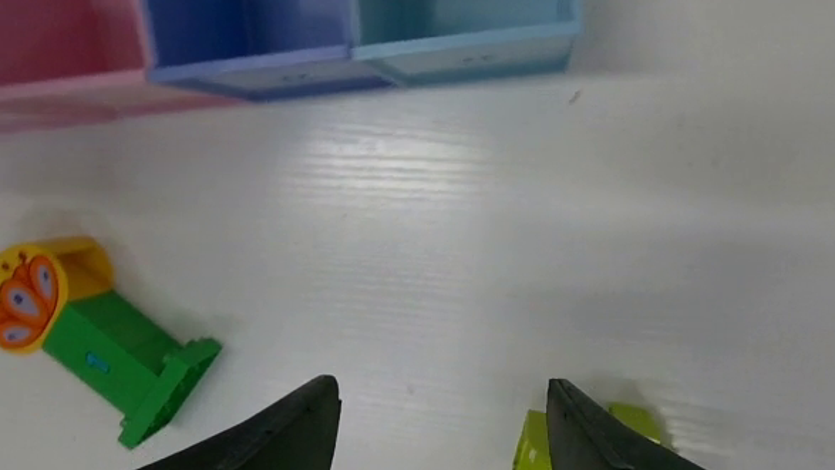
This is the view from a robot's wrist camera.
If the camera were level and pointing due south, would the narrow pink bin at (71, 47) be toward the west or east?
east

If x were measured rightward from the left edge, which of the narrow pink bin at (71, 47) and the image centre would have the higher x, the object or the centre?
the centre

